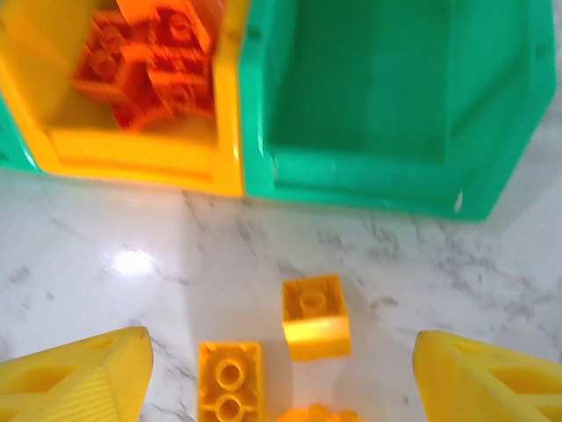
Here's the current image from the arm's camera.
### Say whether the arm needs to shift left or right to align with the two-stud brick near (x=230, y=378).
Left.

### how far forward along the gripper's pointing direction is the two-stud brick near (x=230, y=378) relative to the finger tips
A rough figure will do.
5 cm.

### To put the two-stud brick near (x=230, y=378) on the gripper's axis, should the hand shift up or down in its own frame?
Down.

